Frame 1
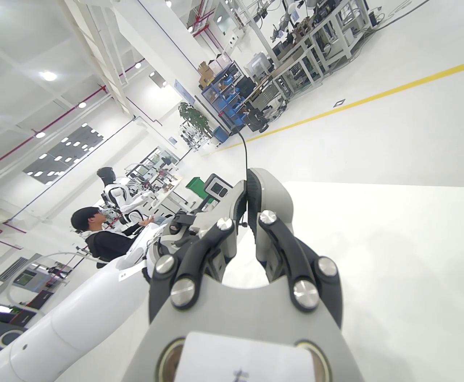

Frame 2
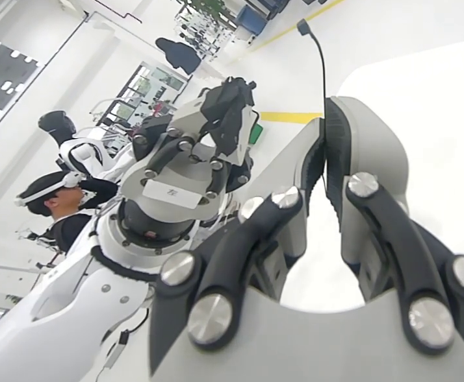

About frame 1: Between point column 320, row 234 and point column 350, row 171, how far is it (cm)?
About 121 centimeters apart.
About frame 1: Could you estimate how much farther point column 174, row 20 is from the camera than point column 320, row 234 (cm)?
358 centimeters, approximately.
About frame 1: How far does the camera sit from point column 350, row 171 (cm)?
I'd say 133 centimeters.
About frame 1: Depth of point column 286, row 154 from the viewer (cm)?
Its depth is about 223 centimeters.
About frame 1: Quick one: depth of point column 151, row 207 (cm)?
Roughly 264 centimeters from the viewpoint.
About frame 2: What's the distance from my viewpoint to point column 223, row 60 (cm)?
Estimated at 573 centimeters.
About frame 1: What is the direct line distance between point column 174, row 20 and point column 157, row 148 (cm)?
Estimated: 370 centimeters.
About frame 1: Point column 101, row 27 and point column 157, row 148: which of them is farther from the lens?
Point column 157, row 148 is further.
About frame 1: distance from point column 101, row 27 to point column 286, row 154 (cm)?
Best guess: 527 centimeters.
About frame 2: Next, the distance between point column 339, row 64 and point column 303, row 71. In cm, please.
Roughly 62 centimeters.
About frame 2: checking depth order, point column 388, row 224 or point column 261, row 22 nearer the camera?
Point column 388, row 224 is closer to the camera.
